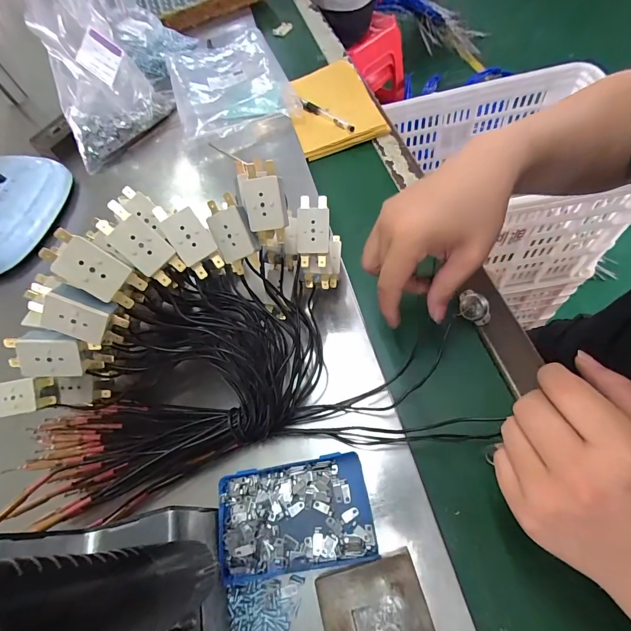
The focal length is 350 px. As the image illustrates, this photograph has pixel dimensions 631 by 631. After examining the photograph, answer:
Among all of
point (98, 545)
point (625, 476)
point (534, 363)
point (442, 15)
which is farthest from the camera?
point (442, 15)

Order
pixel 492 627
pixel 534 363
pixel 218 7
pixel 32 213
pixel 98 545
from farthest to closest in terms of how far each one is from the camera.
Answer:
pixel 218 7, pixel 32 213, pixel 534 363, pixel 492 627, pixel 98 545

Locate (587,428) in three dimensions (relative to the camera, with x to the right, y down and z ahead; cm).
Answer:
(13.5, 5.6, 17.3)

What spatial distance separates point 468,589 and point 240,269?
0.284 metres

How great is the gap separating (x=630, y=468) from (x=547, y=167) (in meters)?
0.240

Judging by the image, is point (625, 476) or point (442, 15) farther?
point (442, 15)

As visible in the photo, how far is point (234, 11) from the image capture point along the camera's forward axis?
771 mm

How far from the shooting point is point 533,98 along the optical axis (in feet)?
2.652

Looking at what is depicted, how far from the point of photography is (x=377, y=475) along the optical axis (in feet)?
0.887

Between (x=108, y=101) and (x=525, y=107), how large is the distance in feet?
2.913

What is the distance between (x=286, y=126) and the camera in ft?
1.716

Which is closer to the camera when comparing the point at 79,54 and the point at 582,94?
the point at 582,94

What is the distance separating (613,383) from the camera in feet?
0.670

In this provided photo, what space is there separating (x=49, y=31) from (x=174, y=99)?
0.593ft

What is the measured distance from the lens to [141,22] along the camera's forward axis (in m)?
0.669

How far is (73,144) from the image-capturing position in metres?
0.575

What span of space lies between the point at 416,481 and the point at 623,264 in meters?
1.428

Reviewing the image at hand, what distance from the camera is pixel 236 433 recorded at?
0.280 metres

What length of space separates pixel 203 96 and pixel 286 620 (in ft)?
2.256

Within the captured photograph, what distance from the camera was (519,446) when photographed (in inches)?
7.89

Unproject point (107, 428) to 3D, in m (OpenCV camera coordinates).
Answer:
(-0.181, 0.098, 0.303)

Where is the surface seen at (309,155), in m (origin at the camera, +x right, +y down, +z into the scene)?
(-0.009, -0.232, 0.504)
